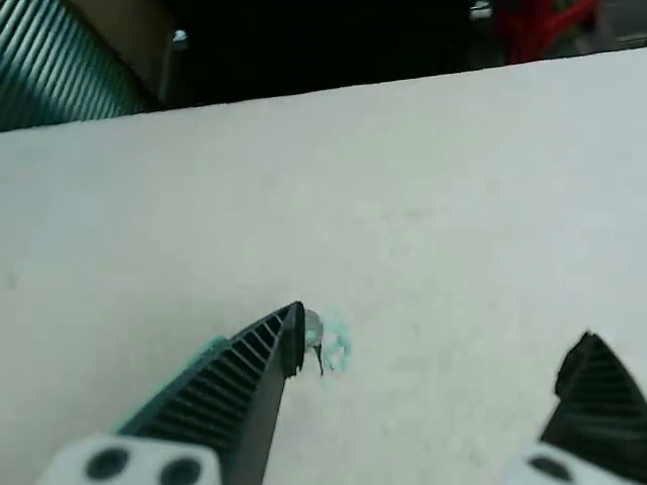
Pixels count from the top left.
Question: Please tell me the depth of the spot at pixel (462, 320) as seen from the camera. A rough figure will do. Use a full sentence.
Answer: The distance from the camera to the spot at pixel (462, 320) is 35cm.

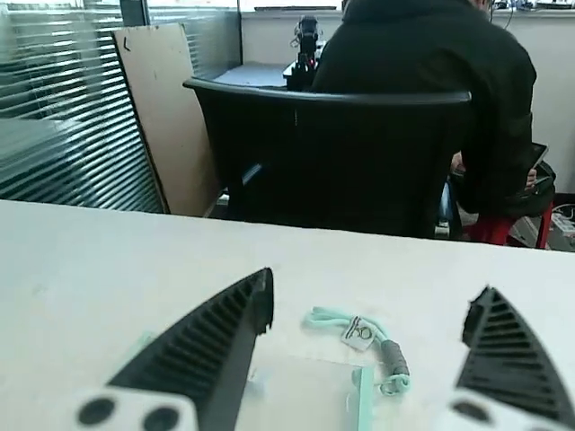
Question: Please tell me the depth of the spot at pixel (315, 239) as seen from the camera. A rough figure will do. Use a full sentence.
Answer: The distance from the camera to the spot at pixel (315, 239) is 55cm.

